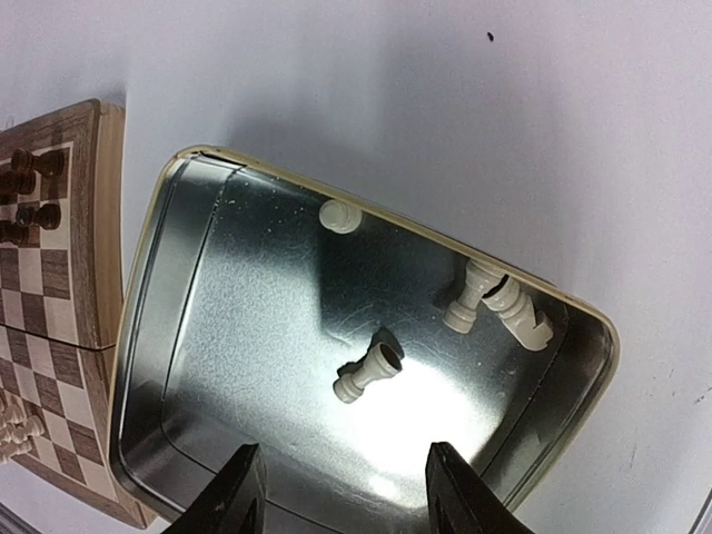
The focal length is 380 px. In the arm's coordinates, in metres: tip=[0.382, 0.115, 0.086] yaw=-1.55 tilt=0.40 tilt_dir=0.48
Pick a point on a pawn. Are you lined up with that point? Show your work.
Pawn: pixel (48, 164)
Where the gripper would land: (376, 369)
Gap right in the picture ≈ -0.183 m
Gap up in the picture ≈ 0.106 m
Picture right, in the arm's axes = (cos(yaw), sin(yaw)) = (cos(-1.55), sin(-1.55)) = (0.021, -1.000)
Picture up, in the arm's axes = (-sin(yaw), cos(yaw)) = (1.000, 0.021)
Move = gap right × picture right + gap up × picture up = -0.183 × (0.021, -1.000) + 0.106 × (1.000, 0.021) = (0.102, 0.185) m
Goal = tip + move = (0.382, 0.115) + (0.102, 0.185) = (0.484, 0.300) m
Length of the move = √(0.102² + 0.185²) = 0.211 m
Lined up (within 0.02 m)? 0.211 ≥ 0.02, so no
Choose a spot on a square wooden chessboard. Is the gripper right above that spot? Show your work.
Square wooden chessboard: pixel (60, 278)
Where the gripper would land: (376, 369)
Gap right in the picture ≈ -0.185 m
Gap up in the picture ≈ 0.038 m
Picture right, in the arm's axes = (cos(yaw), sin(yaw)) = (cos(-1.55), sin(-1.55)) = (0.021, -1.000)
Picture up, in the arm's axes = (-sin(yaw), cos(yaw)) = (1.000, 0.021)
Move = gap right × picture right + gap up × picture up = -0.185 × (0.021, -1.000) + 0.038 × (1.000, 0.021) = (0.034, 0.186) m
Goal = tip + move = (0.382, 0.115) + (0.034, 0.186) = (0.416, 0.301) m
Length of the move = √(0.034² + 0.186²) = 0.189 m
Lined up (within 0.02 m)? 0.189 ≥ 0.02, so no
